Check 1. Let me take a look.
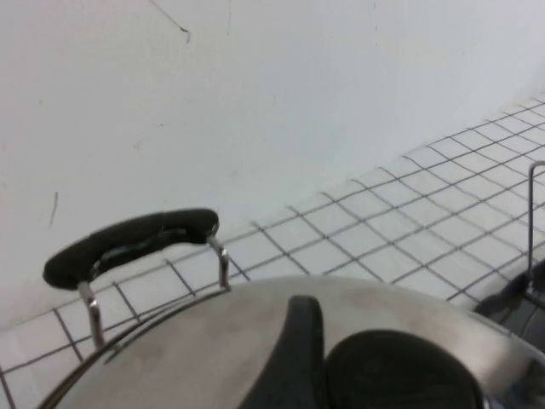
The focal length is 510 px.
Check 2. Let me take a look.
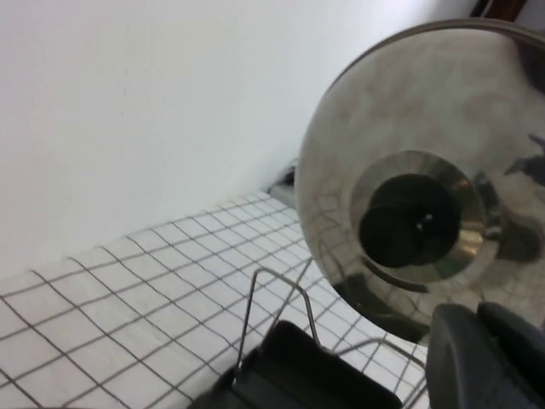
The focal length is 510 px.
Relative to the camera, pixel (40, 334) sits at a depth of 46.4 centimeters.
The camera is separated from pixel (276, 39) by 69.6 centimeters.
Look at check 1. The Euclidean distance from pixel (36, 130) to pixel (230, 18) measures 17.6 centimeters.
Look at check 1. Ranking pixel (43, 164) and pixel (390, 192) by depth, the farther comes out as pixel (390, 192).
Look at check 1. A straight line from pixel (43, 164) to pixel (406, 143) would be 46.9 centimeters long.
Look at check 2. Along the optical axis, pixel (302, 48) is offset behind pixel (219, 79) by 14.3 centimeters.
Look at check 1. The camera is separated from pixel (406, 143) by 68.9 centimeters.
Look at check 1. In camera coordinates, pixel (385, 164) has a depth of 69.0 centimeters.
